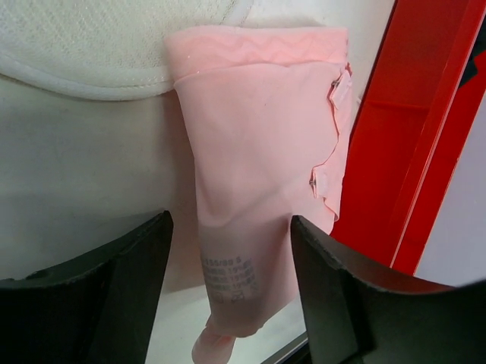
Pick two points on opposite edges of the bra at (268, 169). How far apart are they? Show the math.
Actual size ≈ 13.0 cm
Edges: (256, 28), (280, 309)
Size in pixels = √((280 − 256)² + (309 − 28)²) = 282 px
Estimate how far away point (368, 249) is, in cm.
27.4
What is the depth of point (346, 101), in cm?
18.8
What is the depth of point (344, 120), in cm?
19.3
